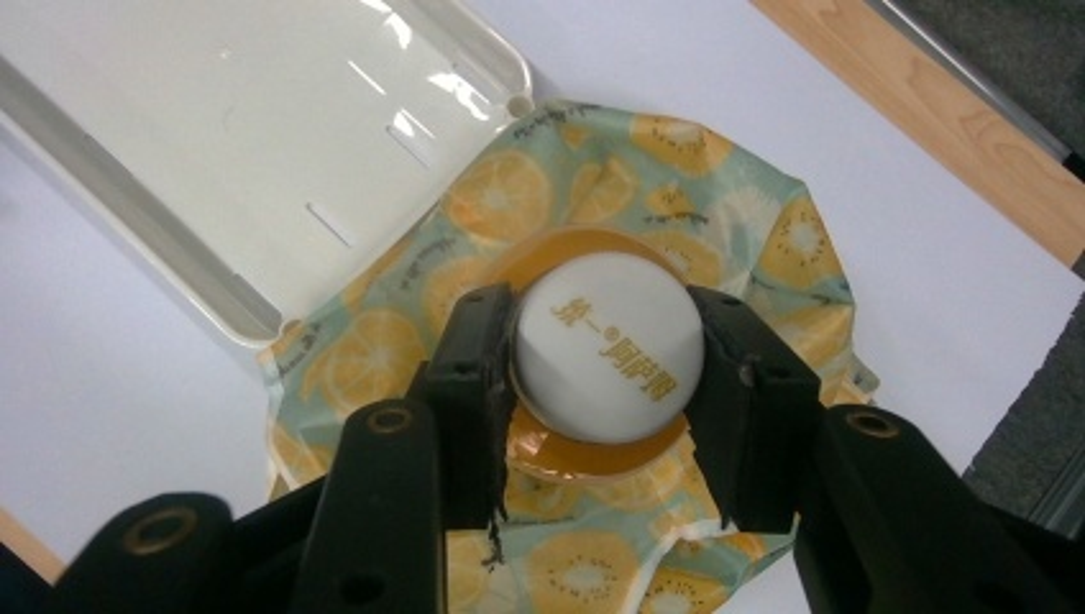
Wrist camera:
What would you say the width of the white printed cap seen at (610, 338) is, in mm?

~31 mm

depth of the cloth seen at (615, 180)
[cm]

~28.4 cm

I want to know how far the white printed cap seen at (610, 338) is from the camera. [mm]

~91 mm

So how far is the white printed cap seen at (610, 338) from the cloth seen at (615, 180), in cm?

~20.7 cm

